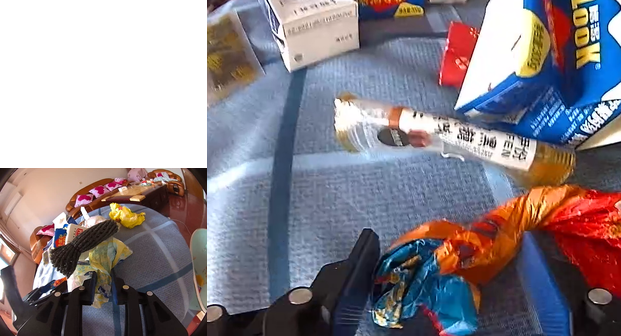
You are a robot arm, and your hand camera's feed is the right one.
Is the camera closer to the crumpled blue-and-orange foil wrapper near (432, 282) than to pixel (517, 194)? Yep
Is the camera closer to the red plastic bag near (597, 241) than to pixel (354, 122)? Yep
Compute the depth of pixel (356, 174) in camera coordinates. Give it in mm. 151 millimetres or so.
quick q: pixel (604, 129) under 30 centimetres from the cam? Yep
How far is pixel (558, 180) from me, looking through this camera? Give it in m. Maybe 0.130 metres.
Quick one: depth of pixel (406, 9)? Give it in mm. Maybe 236 millimetres.
